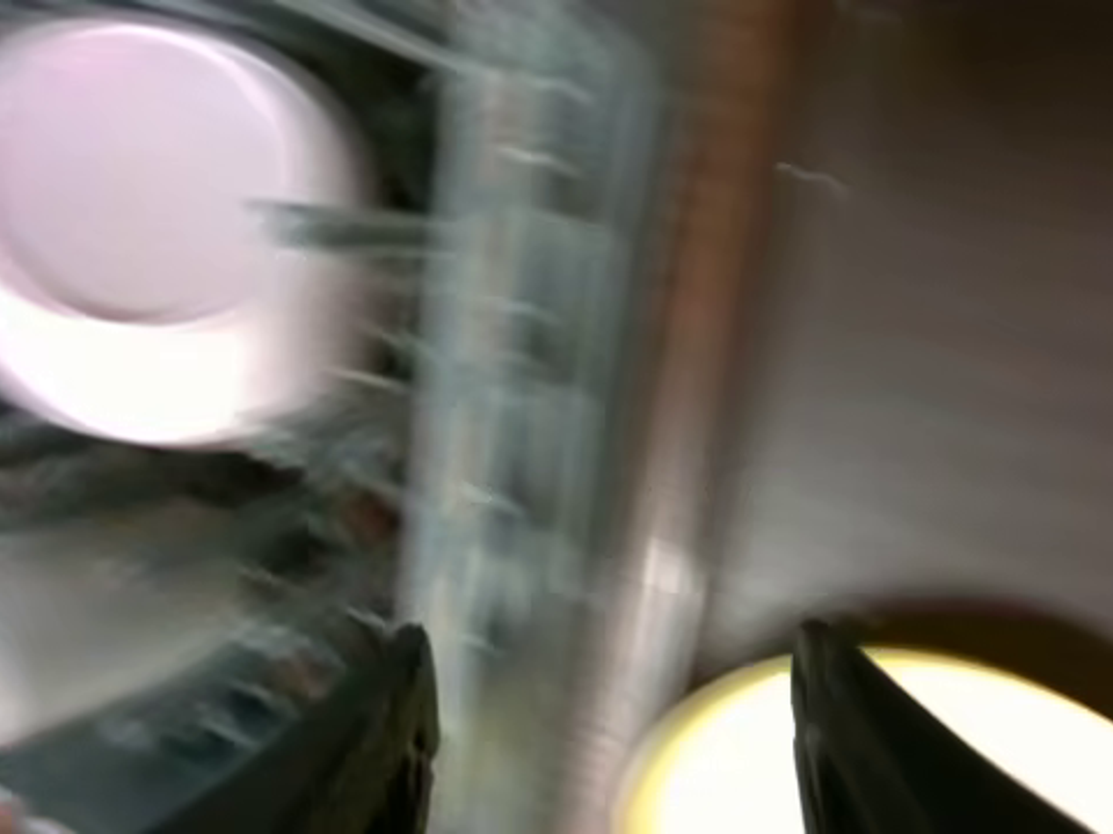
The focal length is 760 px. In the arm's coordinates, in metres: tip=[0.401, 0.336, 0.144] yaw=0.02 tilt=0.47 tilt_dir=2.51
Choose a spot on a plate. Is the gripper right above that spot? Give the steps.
Plate: pixel (1023, 754)
Where the gripper would land: (782, 462)
Gap right in the image: about 0.072 m
Gap up in the image: about -0.080 m
Image right, in the arm's axes = (cos(yaw), sin(yaw)) = (cos(0.02), sin(0.02)) = (1.000, 0.020)
Image up, in the arm's axes = (-sin(yaw), cos(yaw)) = (-0.020, 1.000)
Move = gap right * image right + gap up * image up = 0.072 * (1.000, 0.020) + (-0.080) * (-0.020, 1.000) = (0.074, -0.079) m
Goal = tip + move = (0.401, 0.336) + (0.074, -0.079) = (0.475, 0.257) m
Distance to move = sqrt(0.074^2 + (-0.079)^2) = 0.108 m
Lined up (within 0.02 m)? 0.108 >= 0.02, so no
